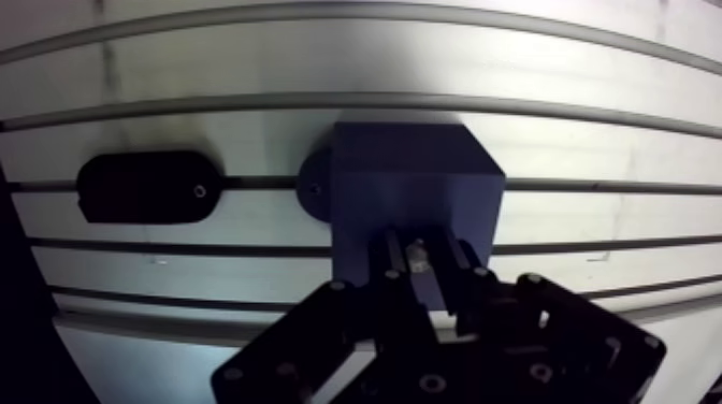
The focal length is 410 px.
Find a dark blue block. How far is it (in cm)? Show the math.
Pixel: (417, 177)
Opposite edges: (331, 204), (500, 204)
Size in pixels = 500 − 331 = 169 px
Physical size ≈ 7.4 cm
Distance = focal length × physical size / size in pixels = 410 × 7.4 / 169 = 18.0 cm
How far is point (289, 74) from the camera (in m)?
0.214
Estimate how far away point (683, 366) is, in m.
0.342
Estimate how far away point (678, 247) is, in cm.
27.1
